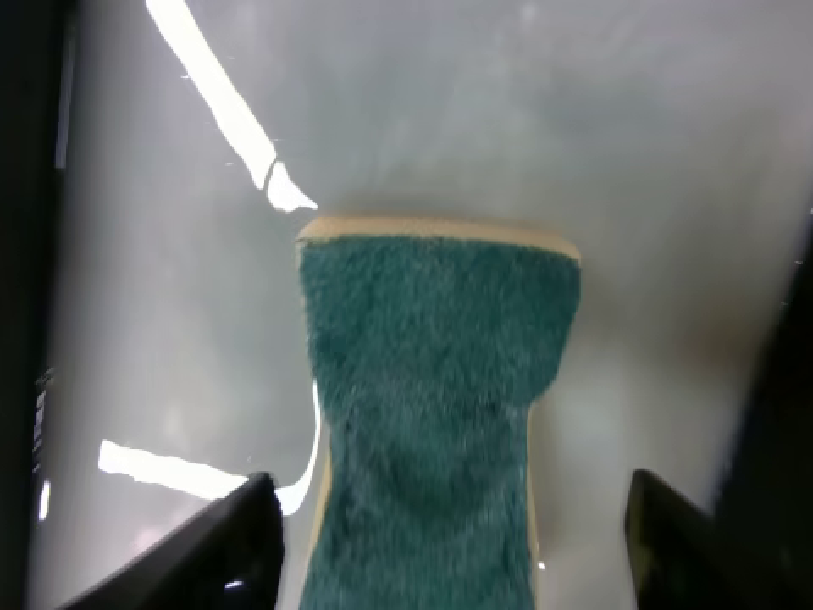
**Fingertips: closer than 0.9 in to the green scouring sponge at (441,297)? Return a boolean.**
false

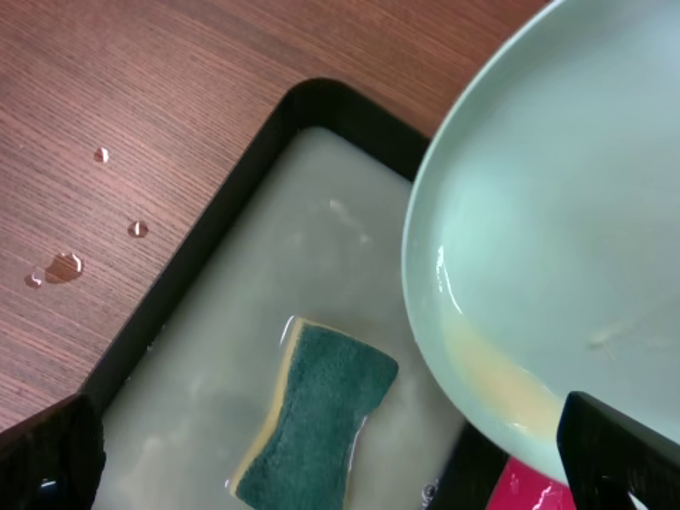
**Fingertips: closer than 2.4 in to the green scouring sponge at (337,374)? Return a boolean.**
false

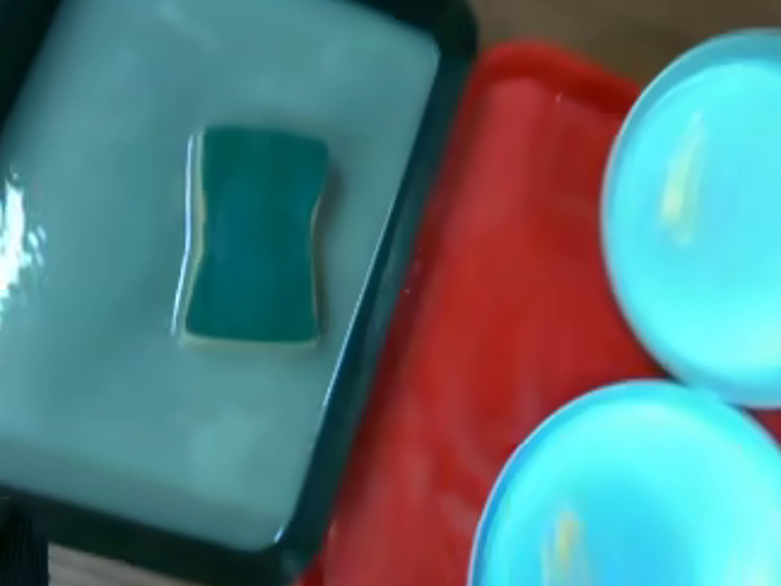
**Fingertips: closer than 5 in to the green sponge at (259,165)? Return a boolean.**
false

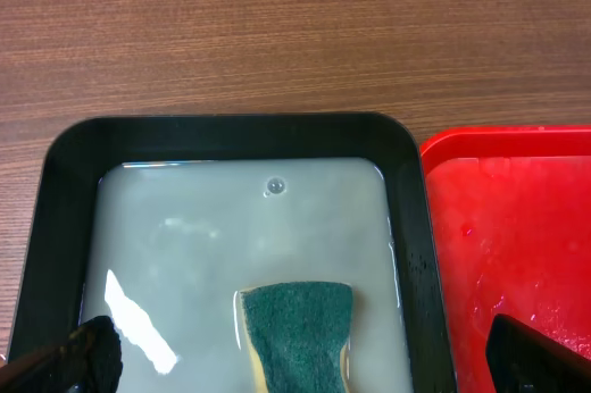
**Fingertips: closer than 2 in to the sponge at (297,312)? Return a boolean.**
false

